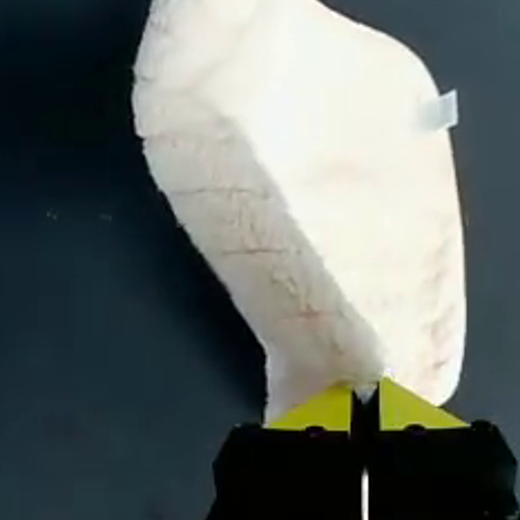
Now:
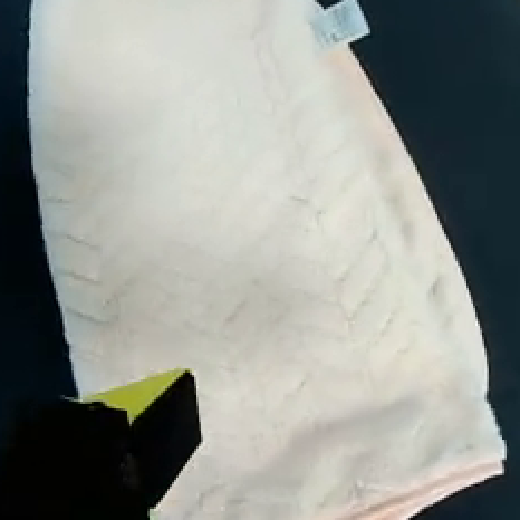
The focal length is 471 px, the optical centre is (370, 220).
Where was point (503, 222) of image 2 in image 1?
[497, 291]
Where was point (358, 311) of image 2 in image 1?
[401, 313]
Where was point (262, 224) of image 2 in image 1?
[365, 238]
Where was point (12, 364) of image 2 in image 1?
[144, 262]
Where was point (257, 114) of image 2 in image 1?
[381, 164]
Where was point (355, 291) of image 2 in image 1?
[404, 300]
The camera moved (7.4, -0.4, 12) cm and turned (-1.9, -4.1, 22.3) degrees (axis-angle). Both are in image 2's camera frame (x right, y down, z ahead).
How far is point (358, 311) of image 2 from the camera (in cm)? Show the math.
Same point in image 1: (401, 313)
Lens distortion: small
Corrected for the turn = (401, 313) rotated by (1.9, 4.1, -22.3) degrees = (464, 273)
Disparity in x = 464 - 358 = 106 px
Pixels from centre = 464 - 370 = 94 px
Depth = (focal length * move right - pixels from centre * move ahead) / disparity = (471 * 7.4 - 94 * 12) / 106 = (3485.4 - 1128) / 106 = 2357.4 / 106 = 22.2 cm
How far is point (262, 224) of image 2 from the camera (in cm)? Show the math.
Same point in image 1: (365, 238)
Lens distortion: small
Corrected for the turn = (365, 238) rotated by (1.9, 4.1, -22.3) degrees = (402, 217)
Disparity in x = 402 - 262 = 140 px
Pixels from centre = 402 - 370 = 32 px
Depth = (focal length * move right - pixels from centre * move ahead) / disparity = (471 * 7.4 - 32 * 12) / 140 = (3485.4 - 384) / 140 = 3101.4 / 140 = 22.2 cm
